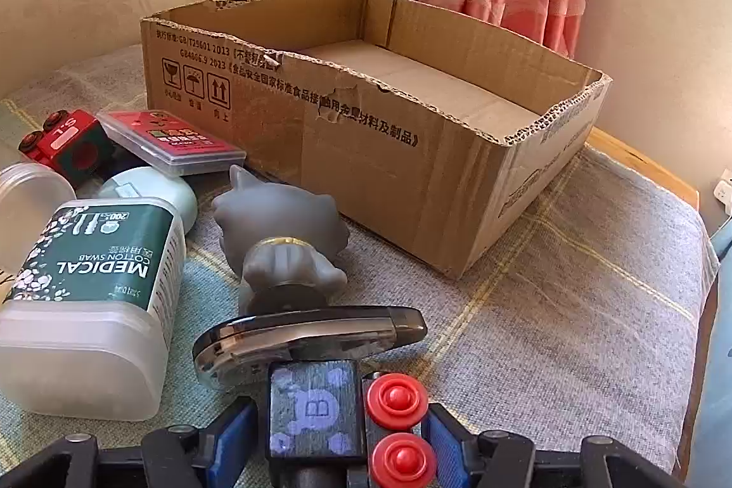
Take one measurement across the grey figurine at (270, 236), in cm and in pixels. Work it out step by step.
Physical size ~ 5.5 cm
Edge pixels: (220, 242), (347, 228)
Size in pixels = sqrt((347 - 220)**2 + (242 - 228)**2) = 128 px
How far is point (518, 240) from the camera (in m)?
0.254
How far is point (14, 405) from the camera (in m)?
0.152
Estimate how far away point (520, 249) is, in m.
0.249
